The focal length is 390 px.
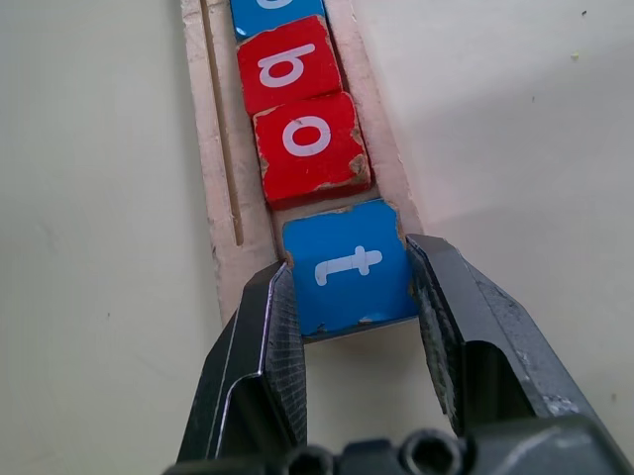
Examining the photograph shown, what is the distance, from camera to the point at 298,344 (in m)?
0.088

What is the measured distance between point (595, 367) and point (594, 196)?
0.049 m

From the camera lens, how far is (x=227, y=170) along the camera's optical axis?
0.120 m

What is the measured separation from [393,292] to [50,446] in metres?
0.102

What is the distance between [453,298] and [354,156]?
55mm

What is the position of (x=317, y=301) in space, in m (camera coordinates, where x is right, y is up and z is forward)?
(0.001, -0.015, 0.093)

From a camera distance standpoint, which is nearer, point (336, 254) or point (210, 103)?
point (336, 254)

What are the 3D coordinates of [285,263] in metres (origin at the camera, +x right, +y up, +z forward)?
(-0.006, -0.006, 0.095)

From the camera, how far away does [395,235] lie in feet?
0.314

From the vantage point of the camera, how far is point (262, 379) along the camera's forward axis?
0.061 metres

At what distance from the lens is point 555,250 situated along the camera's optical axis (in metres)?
0.110

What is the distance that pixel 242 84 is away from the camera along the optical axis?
121 mm

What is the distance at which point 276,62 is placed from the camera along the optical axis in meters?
0.121

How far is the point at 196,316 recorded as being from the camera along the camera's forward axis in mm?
113

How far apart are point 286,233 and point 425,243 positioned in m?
0.035

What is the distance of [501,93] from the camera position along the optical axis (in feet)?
0.412

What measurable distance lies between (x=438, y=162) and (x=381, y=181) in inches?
0.81

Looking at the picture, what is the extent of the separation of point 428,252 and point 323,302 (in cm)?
2.7

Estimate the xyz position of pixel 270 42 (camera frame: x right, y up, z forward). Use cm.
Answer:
(-1.3, 6.3, 12.4)

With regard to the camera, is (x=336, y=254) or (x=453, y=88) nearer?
(x=336, y=254)
